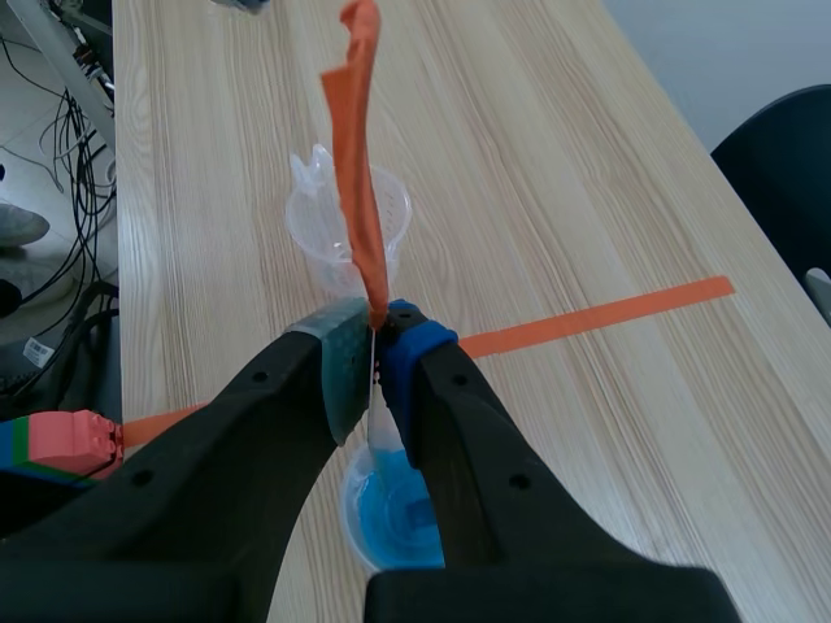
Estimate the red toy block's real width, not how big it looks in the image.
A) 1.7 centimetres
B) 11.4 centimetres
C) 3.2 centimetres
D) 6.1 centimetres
D
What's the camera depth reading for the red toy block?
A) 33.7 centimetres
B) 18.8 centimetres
A
